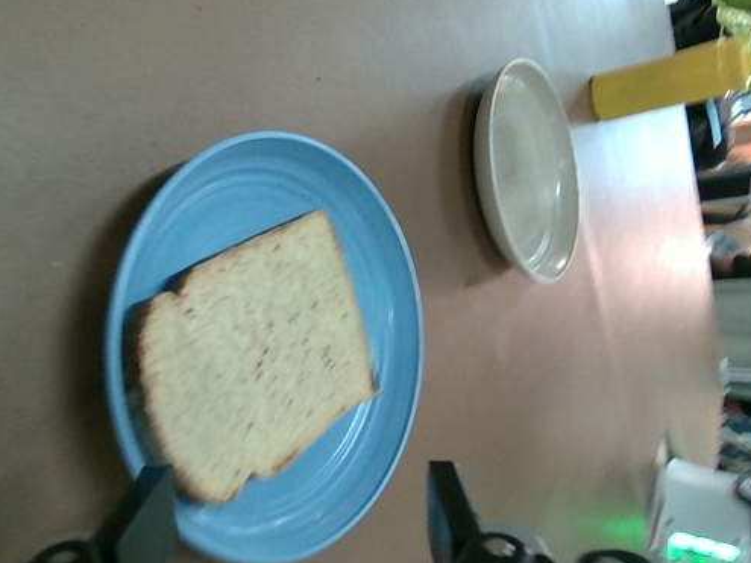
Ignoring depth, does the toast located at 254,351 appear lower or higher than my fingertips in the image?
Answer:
higher
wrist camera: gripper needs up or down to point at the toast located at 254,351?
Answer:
up
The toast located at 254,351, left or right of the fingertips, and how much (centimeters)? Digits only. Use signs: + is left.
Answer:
+2.9
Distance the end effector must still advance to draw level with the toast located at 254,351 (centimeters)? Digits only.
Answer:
10.2
